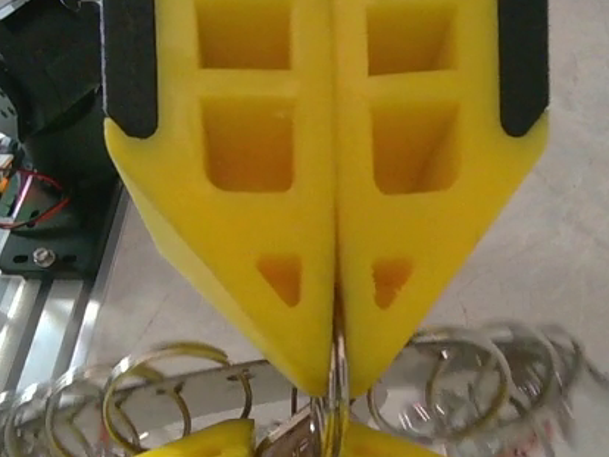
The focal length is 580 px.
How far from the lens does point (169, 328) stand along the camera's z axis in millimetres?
357

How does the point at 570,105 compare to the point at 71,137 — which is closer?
the point at 71,137

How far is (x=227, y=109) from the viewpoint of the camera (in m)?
0.064

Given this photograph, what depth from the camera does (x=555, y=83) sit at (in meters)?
0.480

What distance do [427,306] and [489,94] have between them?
0.025 m

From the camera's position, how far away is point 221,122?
66 mm

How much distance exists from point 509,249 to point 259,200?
34.8cm

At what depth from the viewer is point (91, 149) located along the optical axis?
1.290ft

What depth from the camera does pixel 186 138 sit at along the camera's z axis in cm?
6.2

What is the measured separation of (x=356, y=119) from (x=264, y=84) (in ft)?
0.036

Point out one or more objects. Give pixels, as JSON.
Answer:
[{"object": "silvery keyring", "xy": [168, 385]}]

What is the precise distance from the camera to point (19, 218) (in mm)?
404

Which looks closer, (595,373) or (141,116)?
(141,116)

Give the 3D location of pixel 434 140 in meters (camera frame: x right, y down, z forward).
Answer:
(0.016, -0.011, 0.070)

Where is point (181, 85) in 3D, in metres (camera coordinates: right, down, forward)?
(-0.013, -0.015, 0.062)

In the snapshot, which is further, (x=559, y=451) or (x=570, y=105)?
(x=570, y=105)

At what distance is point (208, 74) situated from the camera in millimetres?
63

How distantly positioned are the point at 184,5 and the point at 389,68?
0.026 m
